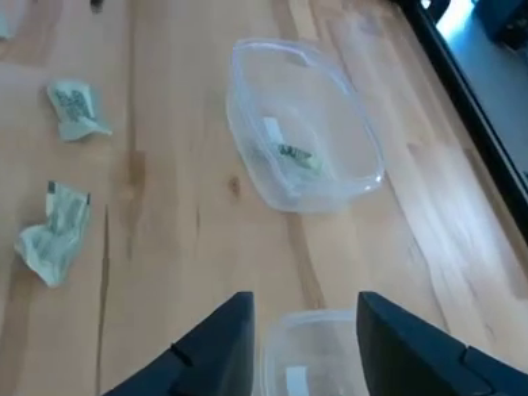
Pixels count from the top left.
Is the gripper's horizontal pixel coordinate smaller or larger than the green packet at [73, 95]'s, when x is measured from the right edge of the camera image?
Smaller

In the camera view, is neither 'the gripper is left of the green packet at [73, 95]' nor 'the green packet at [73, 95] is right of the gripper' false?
No

